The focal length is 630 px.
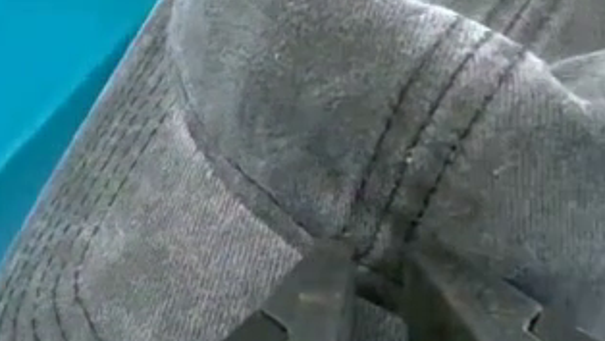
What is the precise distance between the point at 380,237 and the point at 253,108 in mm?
34

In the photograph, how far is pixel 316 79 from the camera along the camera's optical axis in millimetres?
108

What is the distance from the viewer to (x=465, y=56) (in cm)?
9.9

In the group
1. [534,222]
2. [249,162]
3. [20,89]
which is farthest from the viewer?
[20,89]

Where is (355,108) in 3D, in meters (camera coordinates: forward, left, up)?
(0.105, -0.009, 0.010)

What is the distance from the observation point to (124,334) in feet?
0.384

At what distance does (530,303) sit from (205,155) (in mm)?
68

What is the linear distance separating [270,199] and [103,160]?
43 millimetres

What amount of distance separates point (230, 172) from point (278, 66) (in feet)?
0.073

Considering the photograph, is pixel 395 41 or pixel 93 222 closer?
pixel 395 41

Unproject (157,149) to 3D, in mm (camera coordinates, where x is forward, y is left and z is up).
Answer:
(129, 30, 4)

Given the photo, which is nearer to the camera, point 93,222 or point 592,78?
point 592,78

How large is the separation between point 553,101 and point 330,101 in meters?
0.036

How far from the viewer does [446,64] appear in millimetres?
100

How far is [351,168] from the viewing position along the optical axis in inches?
4.14

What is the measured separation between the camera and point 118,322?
11.8 centimetres

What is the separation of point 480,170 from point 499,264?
0.015 m

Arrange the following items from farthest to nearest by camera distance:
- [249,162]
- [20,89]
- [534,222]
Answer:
[20,89] > [249,162] > [534,222]

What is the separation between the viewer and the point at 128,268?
4.78 inches

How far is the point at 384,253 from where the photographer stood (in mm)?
103

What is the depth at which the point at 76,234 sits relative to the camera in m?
0.130

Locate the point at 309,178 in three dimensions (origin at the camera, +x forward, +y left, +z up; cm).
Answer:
(10.9, -0.1, -0.1)

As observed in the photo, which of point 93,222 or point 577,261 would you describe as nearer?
point 577,261
